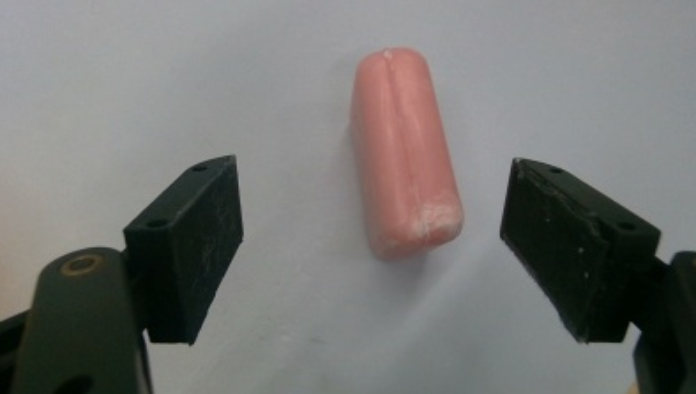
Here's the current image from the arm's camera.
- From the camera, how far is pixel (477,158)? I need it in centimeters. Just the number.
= 19.5
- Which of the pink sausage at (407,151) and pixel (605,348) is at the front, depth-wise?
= pink sausage at (407,151)
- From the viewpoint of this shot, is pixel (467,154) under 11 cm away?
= no
